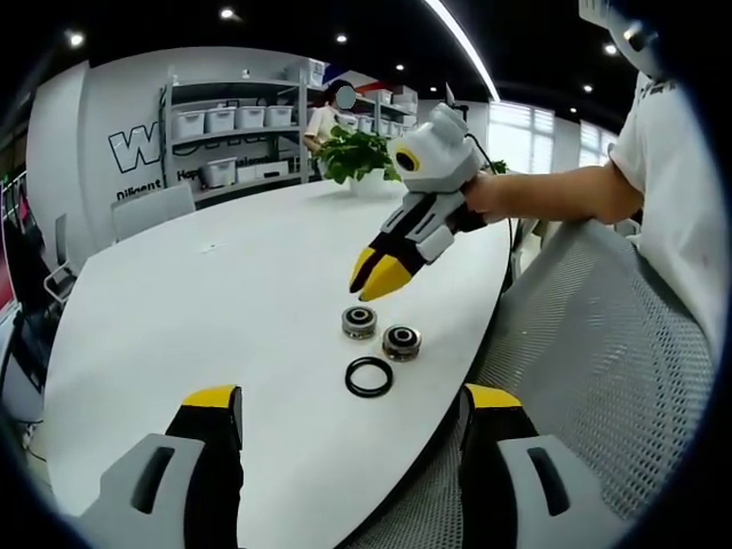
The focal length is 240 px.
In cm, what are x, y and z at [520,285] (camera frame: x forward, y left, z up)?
(32.0, -25.1, -1.1)

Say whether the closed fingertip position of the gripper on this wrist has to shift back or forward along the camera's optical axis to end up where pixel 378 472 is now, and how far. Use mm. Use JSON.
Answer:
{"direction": "forward", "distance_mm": 24}

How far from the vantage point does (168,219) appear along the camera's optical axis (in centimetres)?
86.1

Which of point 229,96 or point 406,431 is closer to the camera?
point 406,431

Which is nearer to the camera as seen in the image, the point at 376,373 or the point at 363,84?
the point at 376,373

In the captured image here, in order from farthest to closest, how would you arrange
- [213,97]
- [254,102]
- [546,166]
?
[546,166] → [254,102] → [213,97]

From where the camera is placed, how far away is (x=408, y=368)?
0.23 metres

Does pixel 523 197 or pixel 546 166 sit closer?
pixel 523 197

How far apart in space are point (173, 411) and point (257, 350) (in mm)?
125

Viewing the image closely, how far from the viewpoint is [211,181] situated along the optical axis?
1.88m

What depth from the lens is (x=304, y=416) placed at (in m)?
0.18

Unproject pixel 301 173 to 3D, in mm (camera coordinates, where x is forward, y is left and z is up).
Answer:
(2481, 662, 1179)

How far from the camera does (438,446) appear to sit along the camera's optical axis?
17.1cm

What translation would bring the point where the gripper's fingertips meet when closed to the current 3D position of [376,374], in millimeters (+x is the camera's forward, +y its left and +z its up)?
(113, -13, -37)

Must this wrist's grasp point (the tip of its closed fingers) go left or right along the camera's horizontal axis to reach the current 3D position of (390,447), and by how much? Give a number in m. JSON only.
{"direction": "right", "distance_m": 0.021}

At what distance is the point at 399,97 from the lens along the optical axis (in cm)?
354.9

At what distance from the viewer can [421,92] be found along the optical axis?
432.5cm

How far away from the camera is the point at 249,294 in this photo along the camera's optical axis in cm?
34.4

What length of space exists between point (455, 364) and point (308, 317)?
7.39 inches

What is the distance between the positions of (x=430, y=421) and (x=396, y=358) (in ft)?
0.26

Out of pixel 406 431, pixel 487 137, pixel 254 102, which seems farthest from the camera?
pixel 487 137

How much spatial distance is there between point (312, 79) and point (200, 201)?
1.88 m

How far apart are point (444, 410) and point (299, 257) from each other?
36.7 centimetres

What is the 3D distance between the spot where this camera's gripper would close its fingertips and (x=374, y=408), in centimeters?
9.7

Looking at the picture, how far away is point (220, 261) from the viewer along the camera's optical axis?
442 millimetres

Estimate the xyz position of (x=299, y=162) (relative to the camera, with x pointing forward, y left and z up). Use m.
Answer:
(2.669, 0.753, 1.417)

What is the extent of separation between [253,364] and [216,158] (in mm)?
2731
